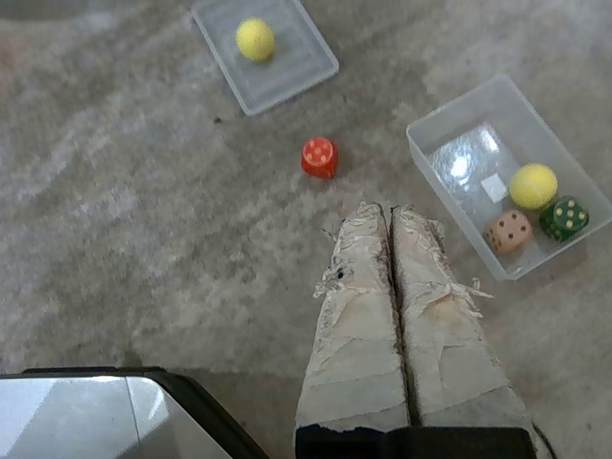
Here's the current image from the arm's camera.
Edge to edge, how wide is the red die in centimeters?
5.7
Find the distance between the red die and the camera. Give it in centimeters.
66.6
